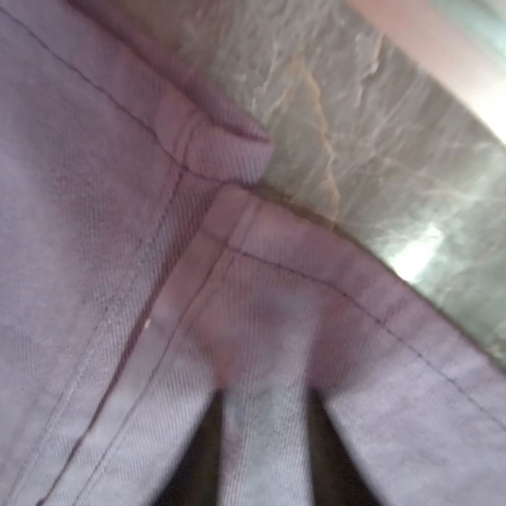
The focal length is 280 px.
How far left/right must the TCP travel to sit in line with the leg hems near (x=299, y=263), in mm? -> 10 millimetres right
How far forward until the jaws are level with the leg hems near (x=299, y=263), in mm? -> 10 millimetres
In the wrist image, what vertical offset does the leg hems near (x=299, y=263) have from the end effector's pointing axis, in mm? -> 47 millimetres up
